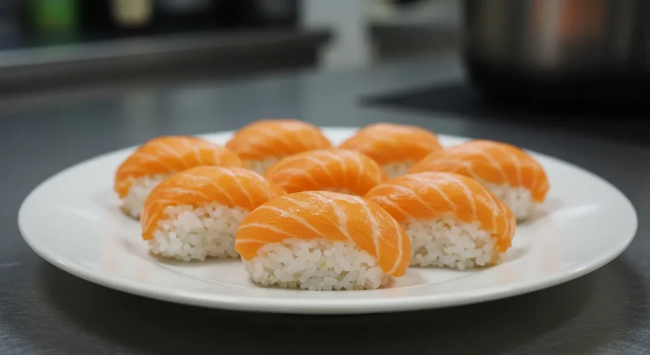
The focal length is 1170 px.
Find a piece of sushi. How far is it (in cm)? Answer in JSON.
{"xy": [322, 243], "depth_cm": 42.1}
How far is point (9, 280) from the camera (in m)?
0.44
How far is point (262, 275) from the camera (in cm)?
41.9
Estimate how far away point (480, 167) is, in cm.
52.3
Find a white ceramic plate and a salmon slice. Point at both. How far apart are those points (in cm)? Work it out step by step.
White ceramic plate: pixel (127, 265), depth ≈ 42.5 cm
Salmon slice: pixel (327, 226), depth ≈ 41.9 cm
Difference in the image plane ≈ 7.4 cm
Depth difference = 42.5 - 41.9 = 0.6 cm
Total distance = √(difference in the image plane² + depth difference²) = √(7.4² + 0.6²) = 7.4 cm
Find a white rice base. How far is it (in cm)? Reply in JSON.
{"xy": [315, 267], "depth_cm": 41.7}
